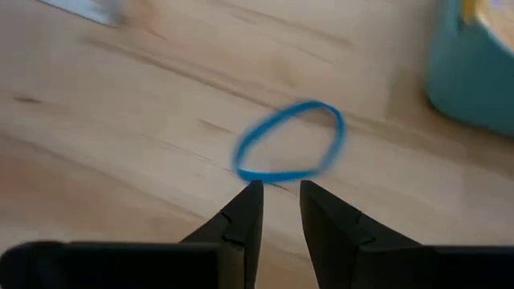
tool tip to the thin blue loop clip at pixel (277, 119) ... 6.6 cm
